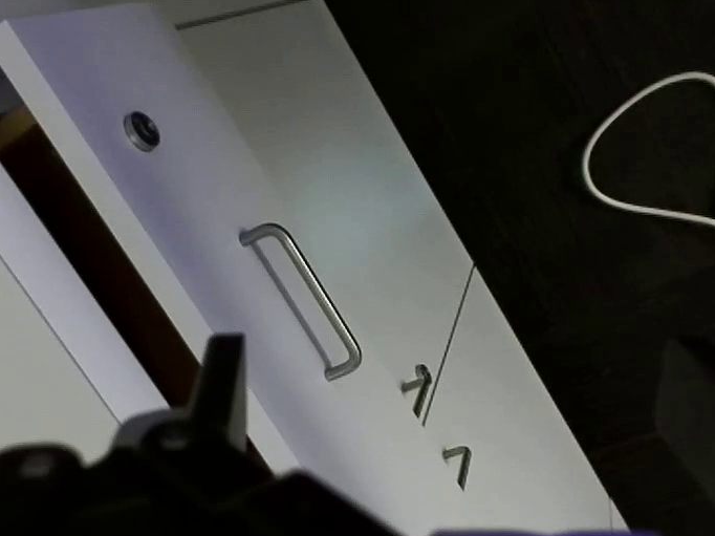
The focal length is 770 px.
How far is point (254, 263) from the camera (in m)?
0.48
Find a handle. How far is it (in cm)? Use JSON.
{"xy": [265, 231], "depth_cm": 47.4}
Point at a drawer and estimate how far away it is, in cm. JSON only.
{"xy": [275, 58], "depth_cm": 85.8}
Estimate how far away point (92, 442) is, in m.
0.41
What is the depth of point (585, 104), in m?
1.12
